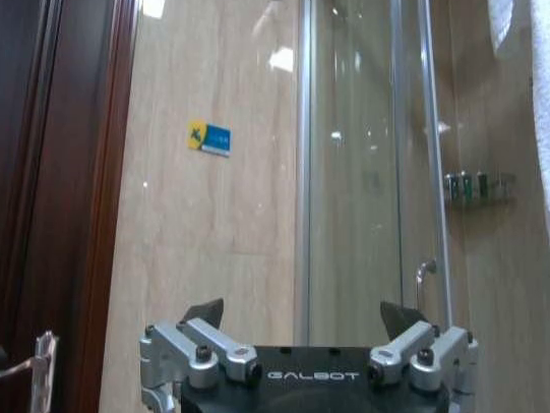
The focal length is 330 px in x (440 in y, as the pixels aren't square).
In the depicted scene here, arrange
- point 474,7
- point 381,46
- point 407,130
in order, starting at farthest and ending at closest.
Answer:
point 474,7
point 381,46
point 407,130

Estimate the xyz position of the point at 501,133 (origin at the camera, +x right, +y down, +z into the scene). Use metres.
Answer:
(0.930, -0.224, 1.313)

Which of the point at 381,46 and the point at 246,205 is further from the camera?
the point at 246,205

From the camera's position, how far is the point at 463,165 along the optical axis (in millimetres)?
1455

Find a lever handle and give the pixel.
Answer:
[41,367]

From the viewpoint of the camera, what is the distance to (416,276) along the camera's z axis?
646mm

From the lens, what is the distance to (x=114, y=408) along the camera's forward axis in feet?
2.531

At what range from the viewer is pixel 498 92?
4.387 feet

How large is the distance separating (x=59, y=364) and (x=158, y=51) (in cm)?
66.2

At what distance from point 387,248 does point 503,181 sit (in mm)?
833

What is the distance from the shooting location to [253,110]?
3.370ft

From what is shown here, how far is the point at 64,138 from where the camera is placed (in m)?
0.880

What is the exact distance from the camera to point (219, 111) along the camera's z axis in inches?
38.72

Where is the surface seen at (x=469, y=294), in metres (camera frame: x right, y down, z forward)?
(0.823, 0.280, 1.370)

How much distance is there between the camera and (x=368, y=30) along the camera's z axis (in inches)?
35.52

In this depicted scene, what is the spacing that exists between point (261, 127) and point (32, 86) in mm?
615

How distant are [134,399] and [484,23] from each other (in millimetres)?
1690

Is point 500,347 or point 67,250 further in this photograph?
point 500,347
